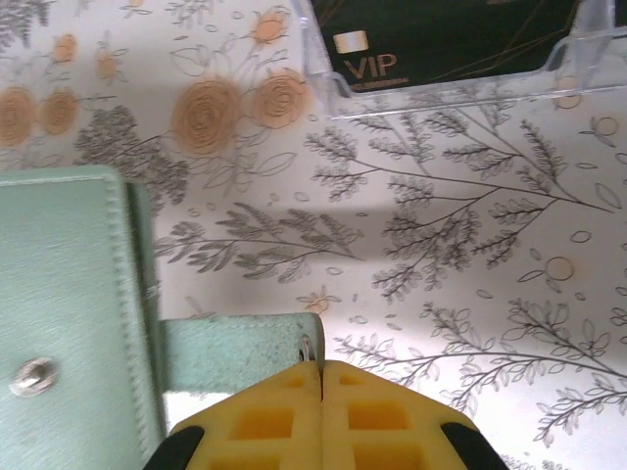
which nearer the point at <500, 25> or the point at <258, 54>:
point at <500, 25>
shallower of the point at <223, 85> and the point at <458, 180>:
point at <458, 180>
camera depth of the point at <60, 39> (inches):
9
